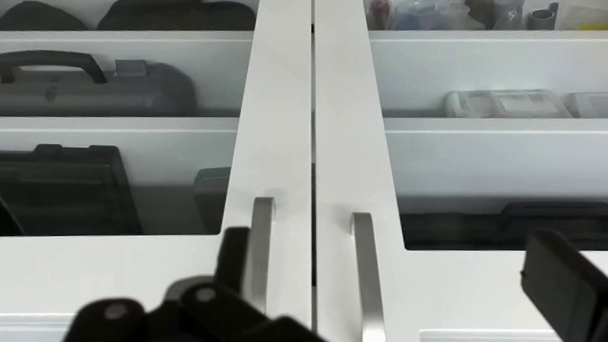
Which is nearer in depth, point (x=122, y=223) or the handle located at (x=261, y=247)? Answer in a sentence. I'd say the handle located at (x=261, y=247).
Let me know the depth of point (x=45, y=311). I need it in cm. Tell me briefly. Approximately 30.9cm.
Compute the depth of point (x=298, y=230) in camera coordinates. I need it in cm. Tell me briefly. Looks like 36.4cm.
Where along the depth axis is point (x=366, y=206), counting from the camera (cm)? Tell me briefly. About 39.4cm from the camera.
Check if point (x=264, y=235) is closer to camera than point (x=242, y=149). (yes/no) Yes.
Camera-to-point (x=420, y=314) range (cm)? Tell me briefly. About 31.5cm from the camera.
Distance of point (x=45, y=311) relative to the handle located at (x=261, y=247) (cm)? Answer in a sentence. I'd say 14.0cm.
